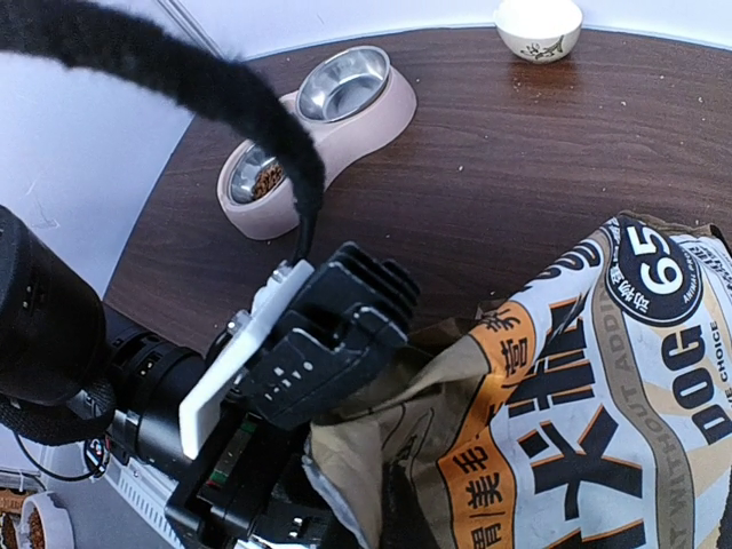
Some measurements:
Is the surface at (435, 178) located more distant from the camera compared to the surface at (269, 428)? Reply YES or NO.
YES

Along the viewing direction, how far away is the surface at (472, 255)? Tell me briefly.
Somewhere near 373 mm.

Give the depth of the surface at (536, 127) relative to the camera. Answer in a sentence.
It's roughly 400 mm from the lens.

